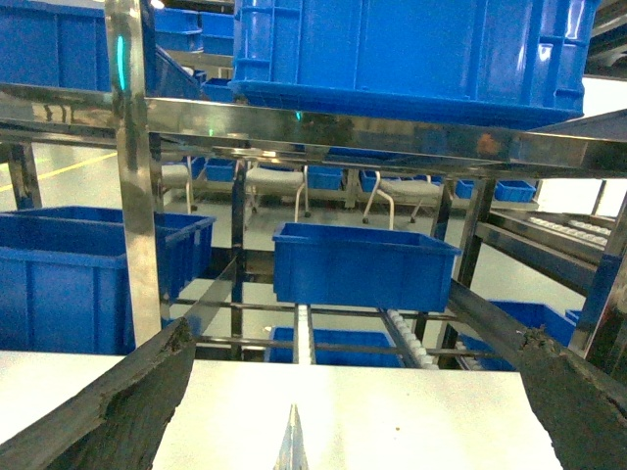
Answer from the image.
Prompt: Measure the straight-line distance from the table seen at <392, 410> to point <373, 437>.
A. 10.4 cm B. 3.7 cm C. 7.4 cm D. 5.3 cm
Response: D

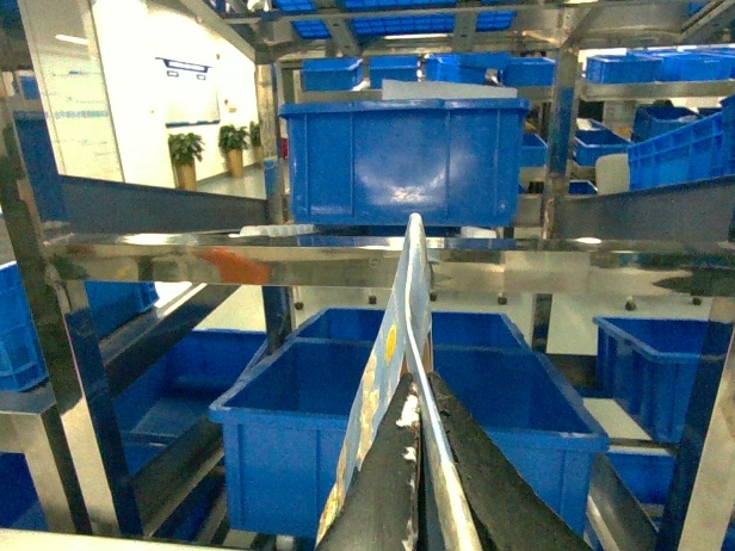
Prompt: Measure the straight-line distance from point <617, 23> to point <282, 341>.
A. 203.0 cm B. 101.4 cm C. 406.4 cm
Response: B

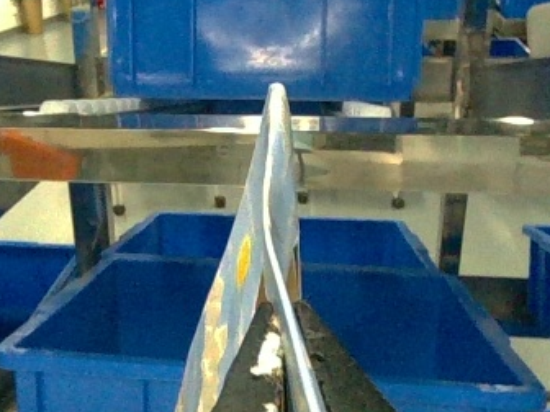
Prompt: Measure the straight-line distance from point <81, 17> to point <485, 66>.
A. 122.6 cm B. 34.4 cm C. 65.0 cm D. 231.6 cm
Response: C

